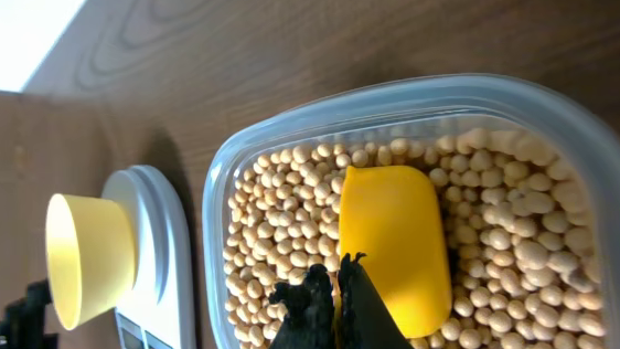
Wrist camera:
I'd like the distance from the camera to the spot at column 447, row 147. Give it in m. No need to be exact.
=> 0.11 meters
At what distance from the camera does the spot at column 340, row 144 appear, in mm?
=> 131 millimeters
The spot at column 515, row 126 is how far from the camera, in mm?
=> 85 millimeters
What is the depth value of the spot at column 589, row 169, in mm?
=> 71 millimeters
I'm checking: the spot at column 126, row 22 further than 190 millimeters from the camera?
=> yes
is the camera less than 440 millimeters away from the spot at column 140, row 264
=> yes
